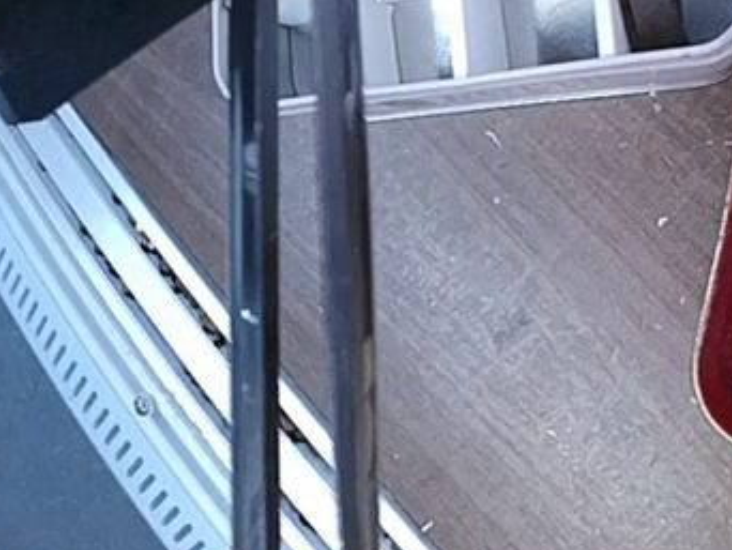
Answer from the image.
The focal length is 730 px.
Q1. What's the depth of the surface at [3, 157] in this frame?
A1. The distance from the camera to the surface at [3, 157] is 15.5 inches.

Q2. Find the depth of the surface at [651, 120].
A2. The distance between the lens and the surface at [651, 120] is 9.2 inches.

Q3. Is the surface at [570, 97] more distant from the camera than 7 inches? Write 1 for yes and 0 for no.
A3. 1

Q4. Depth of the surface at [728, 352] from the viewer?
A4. Seen from the camera, the surface at [728, 352] lies at a depth of 8.8 inches.

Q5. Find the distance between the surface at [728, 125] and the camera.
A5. The surface at [728, 125] has a depth from the camera of 8.7 inches.

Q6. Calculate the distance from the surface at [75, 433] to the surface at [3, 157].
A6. Taking depth into account, the surface at [75, 433] and the surface at [3, 157] are 6.7 inches apart.

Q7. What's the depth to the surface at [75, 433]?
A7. In this image, the depth of the surface at [75, 433] is roughly 15.1 inches.

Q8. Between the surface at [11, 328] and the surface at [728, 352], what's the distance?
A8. As the crow flies, the surface at [11, 328] to the surface at [728, 352] is 15.0 inches.

